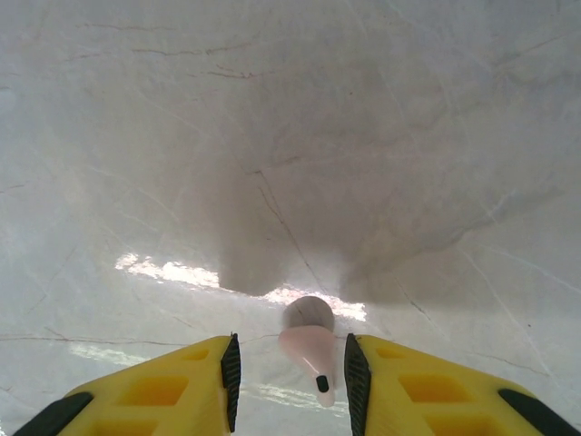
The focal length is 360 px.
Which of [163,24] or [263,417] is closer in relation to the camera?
[163,24]

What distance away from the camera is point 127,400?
6.4 centimetres

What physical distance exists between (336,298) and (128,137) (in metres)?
0.07

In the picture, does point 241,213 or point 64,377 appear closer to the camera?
point 241,213

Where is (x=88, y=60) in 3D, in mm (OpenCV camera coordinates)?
(-49, -40, 88)

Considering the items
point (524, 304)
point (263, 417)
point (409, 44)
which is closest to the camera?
point (409, 44)

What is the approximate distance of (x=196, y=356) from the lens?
0.257ft

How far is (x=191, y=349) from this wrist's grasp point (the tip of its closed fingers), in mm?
27

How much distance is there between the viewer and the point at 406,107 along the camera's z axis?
85 mm

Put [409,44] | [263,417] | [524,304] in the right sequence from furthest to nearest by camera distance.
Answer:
[263,417]
[524,304]
[409,44]

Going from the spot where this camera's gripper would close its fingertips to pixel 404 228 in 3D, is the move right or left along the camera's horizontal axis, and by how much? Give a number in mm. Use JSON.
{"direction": "right", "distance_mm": 30}

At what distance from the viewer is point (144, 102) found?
0.09 meters

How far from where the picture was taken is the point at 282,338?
11.1 centimetres

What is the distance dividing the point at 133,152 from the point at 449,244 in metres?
0.09

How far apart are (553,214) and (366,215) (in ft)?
0.15

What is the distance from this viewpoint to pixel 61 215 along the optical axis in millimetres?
105

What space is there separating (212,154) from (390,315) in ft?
0.23

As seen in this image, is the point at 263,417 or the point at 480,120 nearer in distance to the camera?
the point at 480,120

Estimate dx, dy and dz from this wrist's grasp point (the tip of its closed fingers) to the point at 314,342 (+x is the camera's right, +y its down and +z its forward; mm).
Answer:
(7, 1, 12)

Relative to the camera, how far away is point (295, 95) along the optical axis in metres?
0.09

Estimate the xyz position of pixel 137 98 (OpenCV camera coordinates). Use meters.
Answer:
(-0.038, -0.031, 0.090)

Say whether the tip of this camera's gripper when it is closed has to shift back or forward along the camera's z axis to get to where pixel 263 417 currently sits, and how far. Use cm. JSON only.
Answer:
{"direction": "forward", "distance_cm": 3.3}

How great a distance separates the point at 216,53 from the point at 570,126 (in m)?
0.09

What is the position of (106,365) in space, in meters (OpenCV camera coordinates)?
(-0.063, 0.051, 0.124)

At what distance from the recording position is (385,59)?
0.267 feet

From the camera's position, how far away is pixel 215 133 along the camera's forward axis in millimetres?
91

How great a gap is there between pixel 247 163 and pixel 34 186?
0.06 meters
